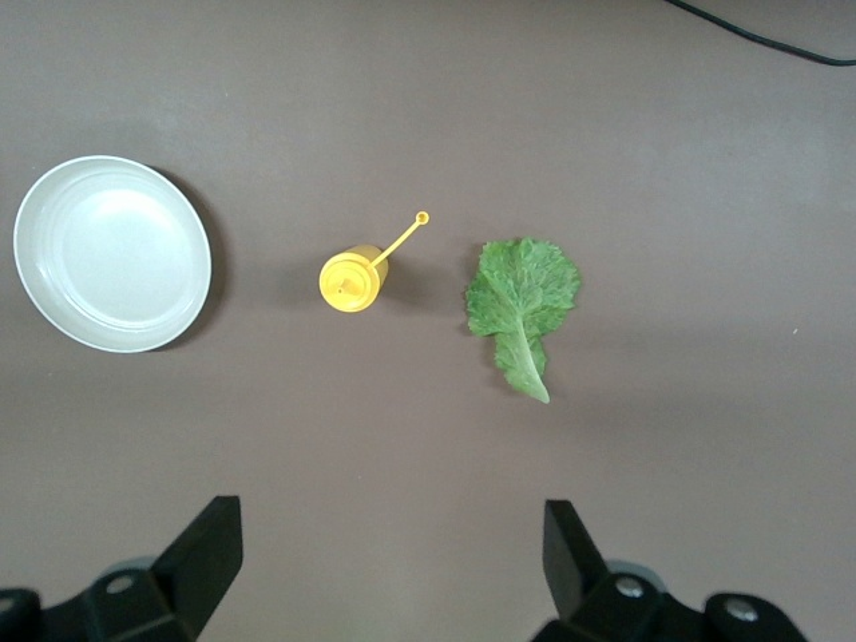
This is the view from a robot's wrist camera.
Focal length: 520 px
How far sideways, vertically and forward or back is the lettuce leaf at (524, 286) from the tool tip, in centimetres? -> 11.1 right / 5.4 up / 37.8 forward
What horizontal-and-vertical displacement aligns the gripper with the yellow squeeze bottle at (352, 277), in centimetres? -> 4.7 left / 6.7 up
In the direction the gripper is pointing, how far off is the yellow squeeze bottle at (352, 277), in centimetres? Digits only. -> 24.4
